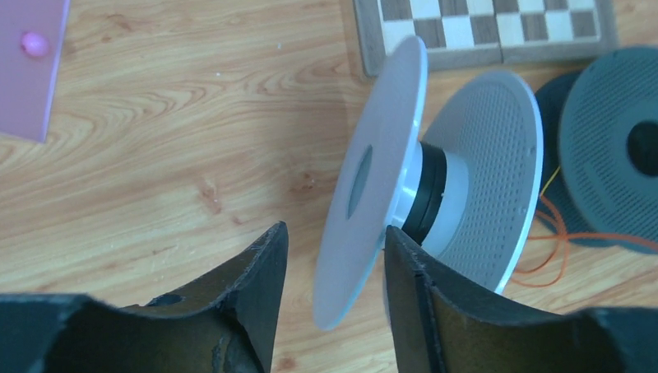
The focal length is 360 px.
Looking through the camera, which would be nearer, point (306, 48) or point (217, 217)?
point (217, 217)

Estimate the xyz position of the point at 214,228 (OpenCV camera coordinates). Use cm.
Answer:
(-10.5, 3.9, 33.0)

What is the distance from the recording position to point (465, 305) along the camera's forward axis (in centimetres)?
7.2

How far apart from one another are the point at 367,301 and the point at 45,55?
358mm

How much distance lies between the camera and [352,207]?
211mm

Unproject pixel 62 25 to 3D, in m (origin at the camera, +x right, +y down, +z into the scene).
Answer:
(-0.237, -0.144, 0.322)

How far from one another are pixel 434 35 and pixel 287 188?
206 mm

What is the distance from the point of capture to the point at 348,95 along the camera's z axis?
355 millimetres

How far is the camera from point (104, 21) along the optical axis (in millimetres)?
329

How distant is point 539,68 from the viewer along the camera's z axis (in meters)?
0.379

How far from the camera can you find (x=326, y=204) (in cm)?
34.5

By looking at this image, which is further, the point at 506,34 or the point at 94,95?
the point at 506,34

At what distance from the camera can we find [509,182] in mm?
173

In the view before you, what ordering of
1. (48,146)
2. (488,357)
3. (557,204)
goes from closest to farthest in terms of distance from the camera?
(488,357)
(48,146)
(557,204)

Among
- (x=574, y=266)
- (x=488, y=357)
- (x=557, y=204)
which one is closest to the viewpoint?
(x=488, y=357)

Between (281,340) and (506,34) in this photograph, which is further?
(506,34)

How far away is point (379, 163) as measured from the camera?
0.185 metres

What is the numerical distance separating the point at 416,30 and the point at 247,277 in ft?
1.066

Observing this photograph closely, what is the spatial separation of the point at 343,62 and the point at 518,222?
253 millimetres

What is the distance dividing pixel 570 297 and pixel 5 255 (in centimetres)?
54.4

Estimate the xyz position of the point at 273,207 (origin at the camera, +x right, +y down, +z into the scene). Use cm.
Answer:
(-5.2, 1.9, 33.8)

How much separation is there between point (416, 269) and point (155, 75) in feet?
1.065

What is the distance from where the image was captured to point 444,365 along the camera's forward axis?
6.8 centimetres
